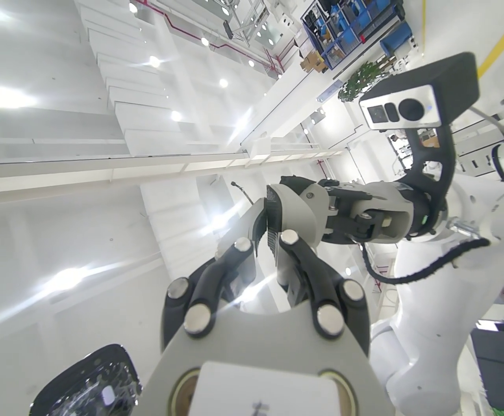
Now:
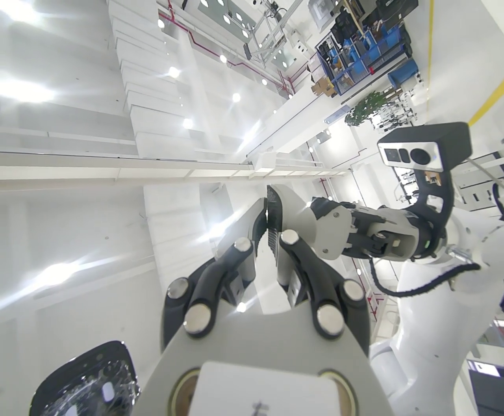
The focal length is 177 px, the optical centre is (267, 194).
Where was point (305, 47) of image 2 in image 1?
[291, 20]
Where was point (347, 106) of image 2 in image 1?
[339, 81]
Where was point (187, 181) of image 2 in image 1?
[183, 176]
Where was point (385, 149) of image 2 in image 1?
[368, 109]
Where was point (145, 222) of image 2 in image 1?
[147, 221]
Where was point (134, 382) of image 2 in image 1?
[136, 382]
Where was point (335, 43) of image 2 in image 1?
[321, 11]
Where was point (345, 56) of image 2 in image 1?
[333, 26]
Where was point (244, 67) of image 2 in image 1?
[228, 49]
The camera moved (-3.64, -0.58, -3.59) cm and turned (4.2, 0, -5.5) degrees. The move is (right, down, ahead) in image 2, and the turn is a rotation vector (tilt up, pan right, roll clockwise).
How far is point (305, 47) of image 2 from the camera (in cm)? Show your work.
Match in image 1: (291, 20)
Lens distortion: small
Without the rotation = (291, 20) rotated by (-4.2, 0, 5.5) degrees = (304, 47)
Shift in x = 304 − 305 = -1 px, too small to triangulate
Estimated depth ≈ 474.2 cm
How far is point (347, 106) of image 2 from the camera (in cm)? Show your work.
Match in image 1: (339, 81)
Lens distortion: small
Without the rotation = (339, 81) rotated by (-4.2, 0, 5.5) degrees = (346, 105)
Shift in x = 346 − 347 = -1 px, too small to triangulate
Estimated depth ≈ 506.9 cm
